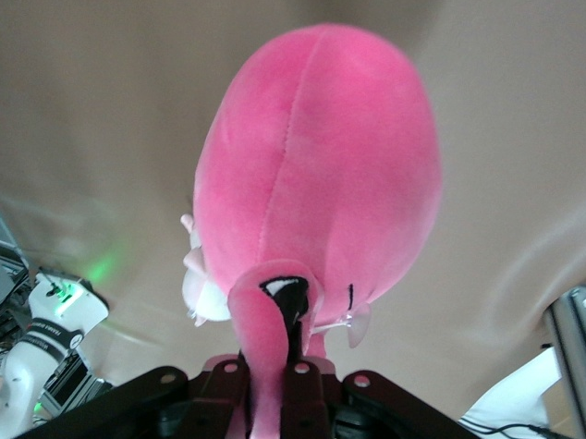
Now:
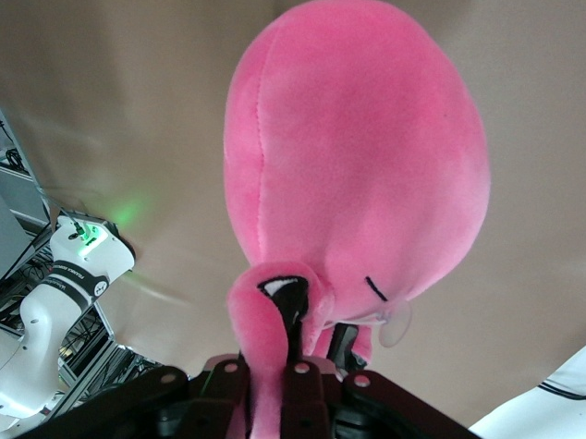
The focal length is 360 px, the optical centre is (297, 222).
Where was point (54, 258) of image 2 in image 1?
[33, 315]
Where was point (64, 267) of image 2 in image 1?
[41, 325]
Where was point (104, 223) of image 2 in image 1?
[80, 280]
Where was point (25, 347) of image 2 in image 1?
[7, 405]
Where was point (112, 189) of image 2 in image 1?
[85, 255]
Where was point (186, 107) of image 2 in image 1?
[144, 202]
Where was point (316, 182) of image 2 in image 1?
hidden
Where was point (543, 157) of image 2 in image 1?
[423, 258]
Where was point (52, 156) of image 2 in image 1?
[29, 227]
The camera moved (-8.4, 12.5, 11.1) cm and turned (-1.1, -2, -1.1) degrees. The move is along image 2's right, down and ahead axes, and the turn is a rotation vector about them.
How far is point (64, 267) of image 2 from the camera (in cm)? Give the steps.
In image 1: (41, 325)
Lens distortion: small
With the camera's turn undone = (41, 325) rotated by (1.1, 2, 1.1) degrees = (59, 311)
Disparity in y = 311 - 267 = 44 px
Pixels from centre = 311 - 222 = 89 px
Depth = (focal length · move down - pixels from centre · move ahead) / disparity = (360 · 12.5 - 89 · 11.1) / 44 = (4500 - 987.9) / 44 = 3512.1 / 44 = 79.8 cm
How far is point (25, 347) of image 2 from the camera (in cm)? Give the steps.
In image 1: (7, 405)
Lens distortion: small
With the camera's turn undone = (7, 405) rotated by (1.1, 2, 1.1) degrees = (26, 386)
Disparity in y = 386 - 347 = 39 px
Pixels from centre = 386 - 222 = 164 px
Depth = (focal length · move down - pixels from centre · move ahead) / disparity = (360 · 12.5 - 164 · 11.1) / 39 = (4500 - 1820.4) / 39 = 2679.6 / 39 = 68.7 cm
